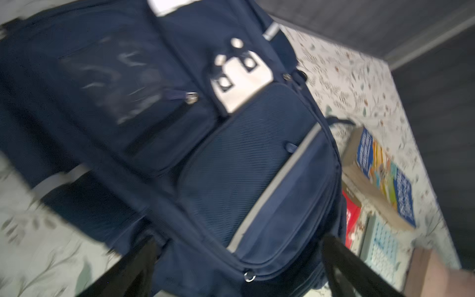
> Robot, how far are your fingertips from the bag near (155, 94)? Measure in centimetres. No need to be exact.
~18 centimetres.
